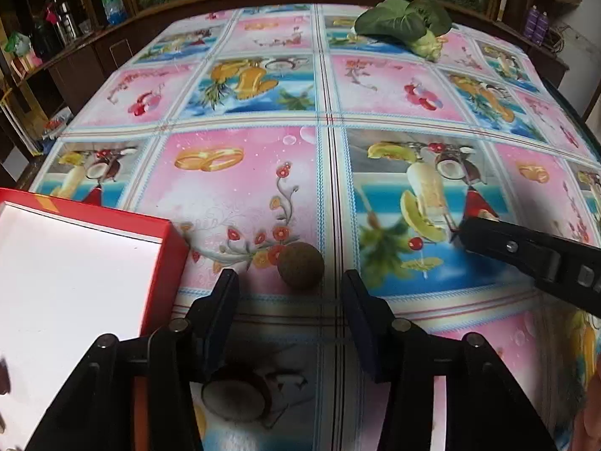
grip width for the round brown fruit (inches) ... 0.9
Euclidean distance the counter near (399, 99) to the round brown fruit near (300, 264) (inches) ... 7.4
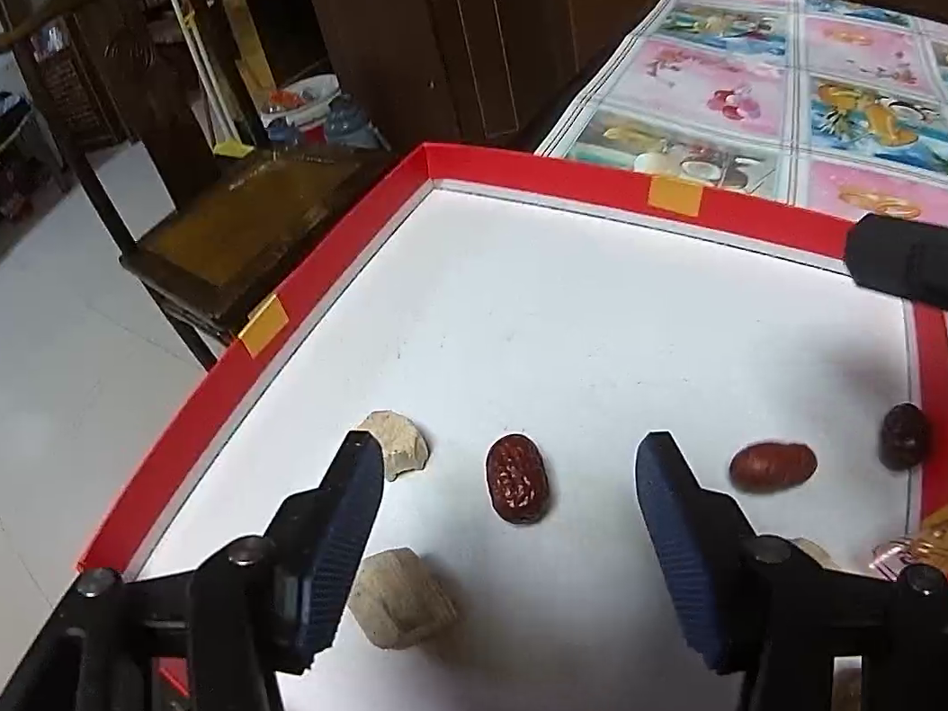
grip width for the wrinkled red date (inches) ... 0.8
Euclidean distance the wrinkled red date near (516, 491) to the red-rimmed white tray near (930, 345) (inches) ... 6.7
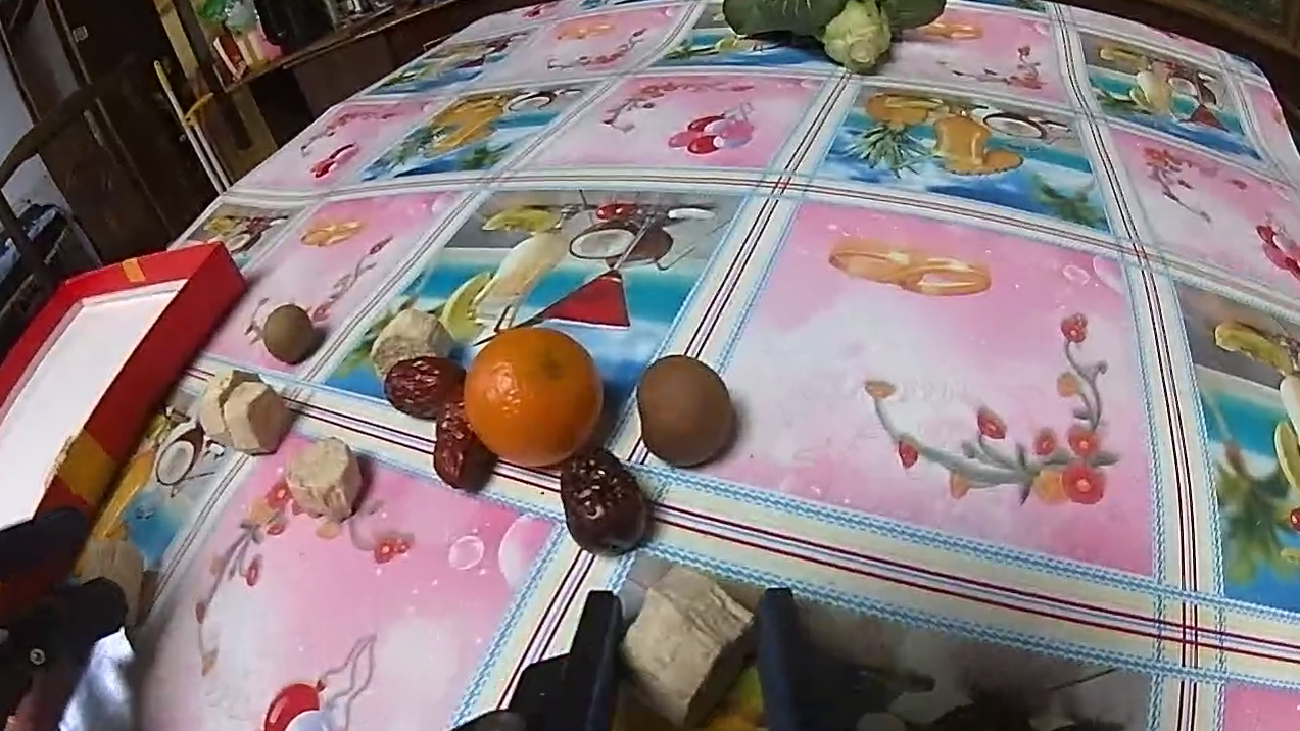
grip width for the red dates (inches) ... 0.7
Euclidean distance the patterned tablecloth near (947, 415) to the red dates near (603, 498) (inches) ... 3.5
